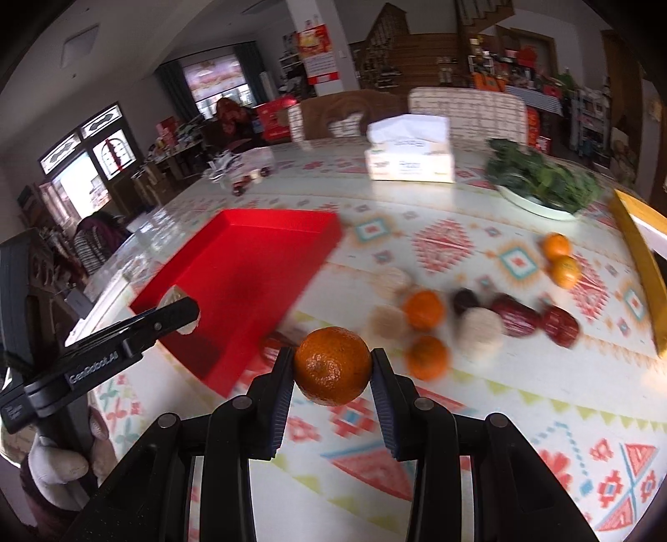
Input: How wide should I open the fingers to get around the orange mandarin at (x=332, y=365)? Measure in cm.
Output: ~3 centimetres
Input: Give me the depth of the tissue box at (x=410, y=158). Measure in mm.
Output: ~347 millimetres
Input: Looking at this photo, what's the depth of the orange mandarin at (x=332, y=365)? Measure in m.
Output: ~0.10 metres
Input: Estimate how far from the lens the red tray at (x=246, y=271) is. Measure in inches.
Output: ~12 inches
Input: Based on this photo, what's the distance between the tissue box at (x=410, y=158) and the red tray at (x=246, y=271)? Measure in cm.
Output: ~30 centimetres
